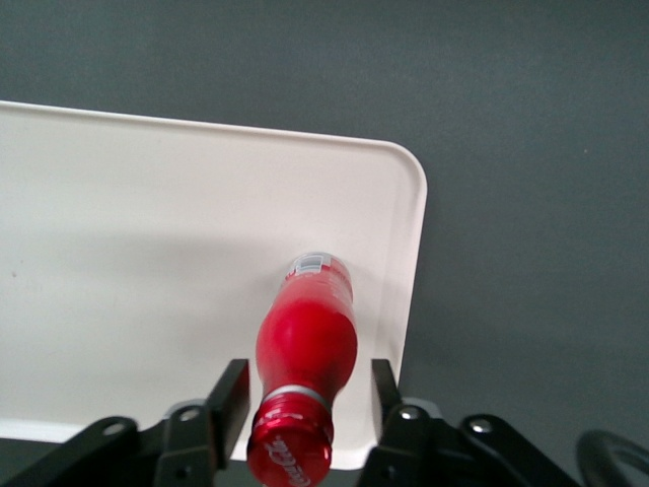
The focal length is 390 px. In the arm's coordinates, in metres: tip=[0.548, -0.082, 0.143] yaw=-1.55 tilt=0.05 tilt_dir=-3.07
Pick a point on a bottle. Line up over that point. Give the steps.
Bottle: pixel (306, 344)
Where the gripper would land: (304, 378)
Offset right in the picture ≈ 0.001 m
Offset up in the picture ≈ 0.015 m
Picture right, in the arm's axes = (cos(yaw), sin(yaw)) = (cos(-1.55), sin(-1.55)) = (0.021, -1.000)
Picture up, in the arm's axes = (-sin(yaw), cos(yaw)) = (1.000, 0.021)
Move = offset right × picture right + offset up × picture up = 0.001 × (0.021, -1.000) + 0.015 × (1.000, 0.021) = (0.015, -0.001) m
New position = tip + move = (0.548, -0.082) + (0.015, -0.001) = (0.563, -0.083) m
Distance to move = √(0.015² + (-0.001)²) = 0.015 m
Lined up before the move (within 0.02 m)? 0.015 < 0.02, so yes
